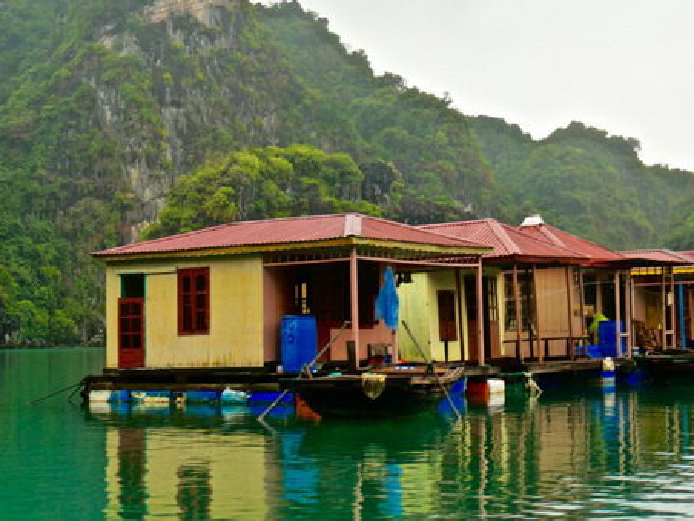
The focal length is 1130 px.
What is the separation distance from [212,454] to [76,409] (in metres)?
10.2

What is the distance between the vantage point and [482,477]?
44.8ft

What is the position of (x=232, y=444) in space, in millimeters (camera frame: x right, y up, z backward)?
(-1752, -2835, -17566)

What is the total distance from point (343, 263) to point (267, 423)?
5.05m

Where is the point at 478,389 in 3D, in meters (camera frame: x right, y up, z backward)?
(2.98, -2.93, -25.48)

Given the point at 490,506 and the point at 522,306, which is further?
the point at 522,306

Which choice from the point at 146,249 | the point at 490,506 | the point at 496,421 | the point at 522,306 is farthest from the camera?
the point at 522,306

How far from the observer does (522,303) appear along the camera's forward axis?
100ft

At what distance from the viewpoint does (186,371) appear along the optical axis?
2442 cm

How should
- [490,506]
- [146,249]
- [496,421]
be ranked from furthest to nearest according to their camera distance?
[146,249], [496,421], [490,506]

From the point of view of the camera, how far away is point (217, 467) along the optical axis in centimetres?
1489

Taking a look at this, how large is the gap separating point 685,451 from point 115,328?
552 inches

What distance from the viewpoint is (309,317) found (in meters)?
23.4

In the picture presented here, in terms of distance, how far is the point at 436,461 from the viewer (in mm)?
15245

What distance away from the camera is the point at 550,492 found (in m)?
12.4

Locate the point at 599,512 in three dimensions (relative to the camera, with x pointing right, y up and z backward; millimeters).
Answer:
(2506, -2500, -11108)

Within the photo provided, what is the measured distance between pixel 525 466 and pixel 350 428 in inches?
228

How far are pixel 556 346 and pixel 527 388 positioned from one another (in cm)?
451

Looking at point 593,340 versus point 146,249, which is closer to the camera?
point 146,249

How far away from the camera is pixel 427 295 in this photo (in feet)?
90.4

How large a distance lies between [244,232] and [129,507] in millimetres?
13663

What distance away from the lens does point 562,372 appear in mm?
28093

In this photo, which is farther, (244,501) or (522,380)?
(522,380)
